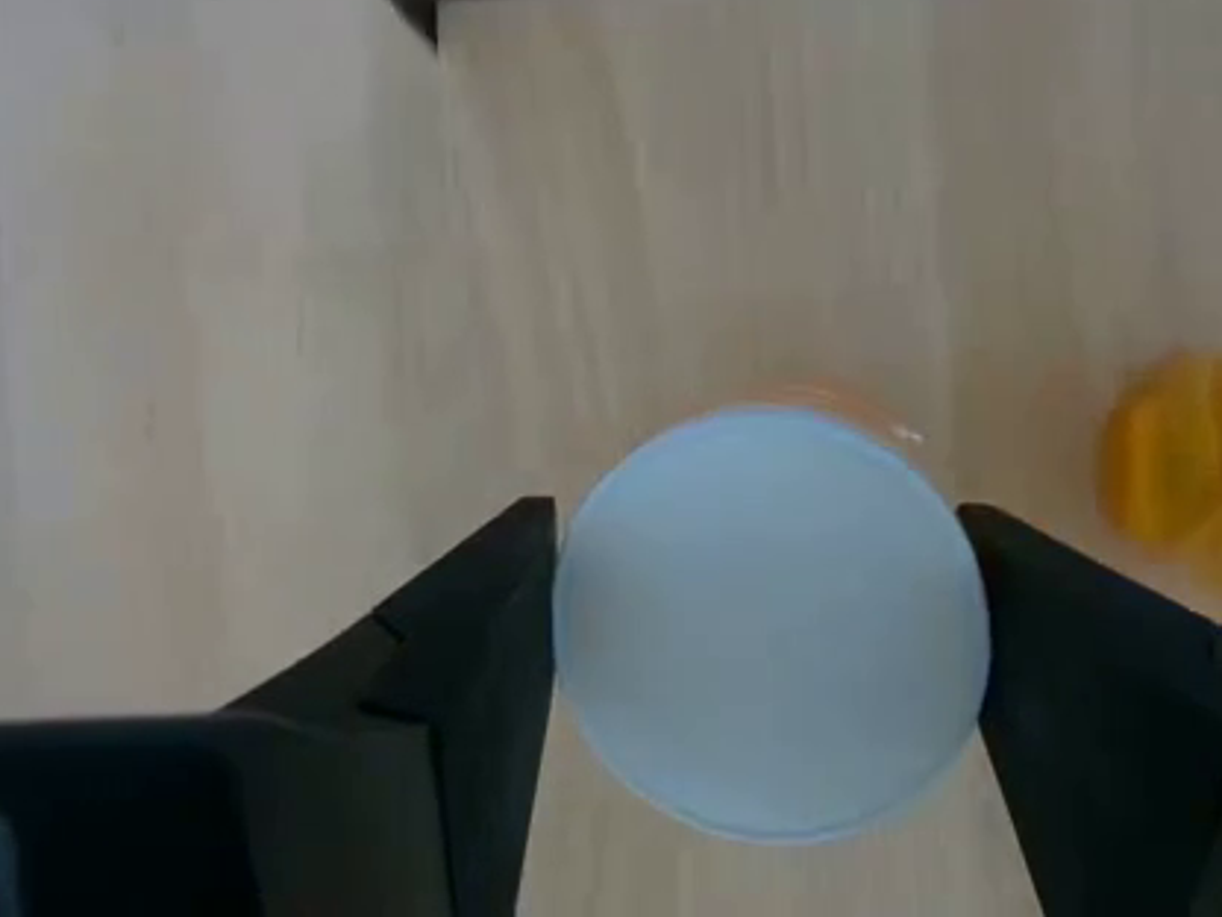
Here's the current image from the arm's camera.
The white cap at (768, 580) is at a depth of 9 centimetres.
The breadth of the white cap at (768, 580) is about 4 centimetres.
